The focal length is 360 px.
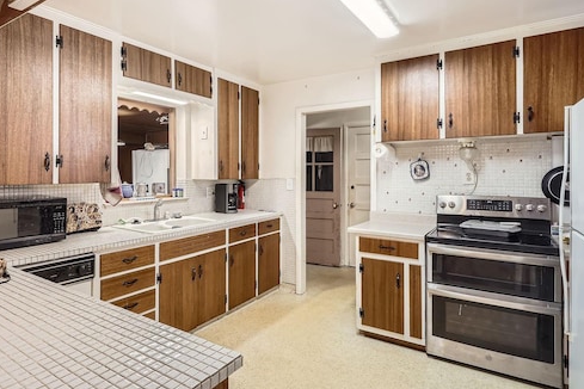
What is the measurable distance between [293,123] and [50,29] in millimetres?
2546

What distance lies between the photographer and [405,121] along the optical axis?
322cm

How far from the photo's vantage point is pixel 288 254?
424 centimetres

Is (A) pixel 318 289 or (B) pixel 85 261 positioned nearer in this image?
(B) pixel 85 261

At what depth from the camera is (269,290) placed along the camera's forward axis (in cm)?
406

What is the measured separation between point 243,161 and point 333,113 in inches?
67.1

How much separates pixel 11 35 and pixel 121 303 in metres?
1.77

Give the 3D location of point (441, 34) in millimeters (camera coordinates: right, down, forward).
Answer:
(1139, -1244, 2874)

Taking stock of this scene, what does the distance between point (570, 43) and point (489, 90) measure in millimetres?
543

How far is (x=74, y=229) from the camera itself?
246 cm

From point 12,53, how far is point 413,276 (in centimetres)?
306

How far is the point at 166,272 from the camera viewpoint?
269 cm

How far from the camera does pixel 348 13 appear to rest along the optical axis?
240 cm

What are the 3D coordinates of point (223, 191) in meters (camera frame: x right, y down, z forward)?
(-0.75, -0.04, 3.93)

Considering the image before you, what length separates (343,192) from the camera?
17.5 feet

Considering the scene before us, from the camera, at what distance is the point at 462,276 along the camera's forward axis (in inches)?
107

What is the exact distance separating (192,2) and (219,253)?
205 cm

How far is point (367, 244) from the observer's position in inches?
120

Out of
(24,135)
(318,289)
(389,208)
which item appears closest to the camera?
(24,135)

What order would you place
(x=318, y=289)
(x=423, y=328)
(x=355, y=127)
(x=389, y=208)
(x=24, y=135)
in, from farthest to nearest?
(x=355, y=127) > (x=318, y=289) > (x=389, y=208) > (x=423, y=328) > (x=24, y=135)

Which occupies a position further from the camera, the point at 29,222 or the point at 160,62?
the point at 160,62

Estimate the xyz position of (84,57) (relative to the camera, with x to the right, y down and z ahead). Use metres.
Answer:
(-1.42, -0.94, 2.31)

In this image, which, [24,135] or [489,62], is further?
[489,62]
